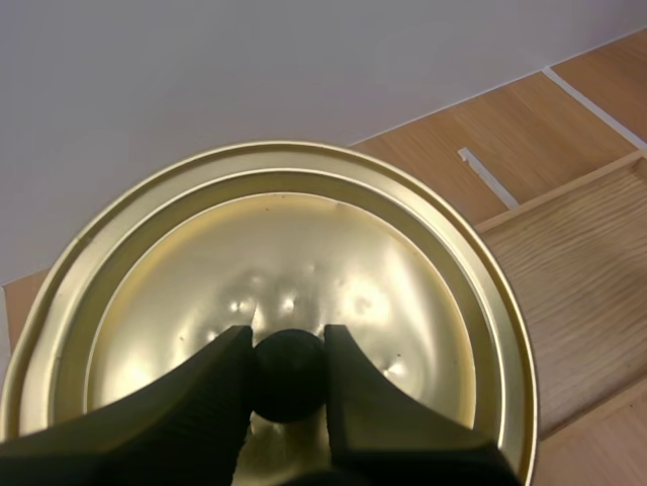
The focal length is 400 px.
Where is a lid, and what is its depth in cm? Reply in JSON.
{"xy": [270, 237], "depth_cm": 15.5}
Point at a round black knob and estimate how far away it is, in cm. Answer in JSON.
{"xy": [290, 358], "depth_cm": 11.7}
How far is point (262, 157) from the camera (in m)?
0.157
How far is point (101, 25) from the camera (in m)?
0.218
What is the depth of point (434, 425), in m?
0.062
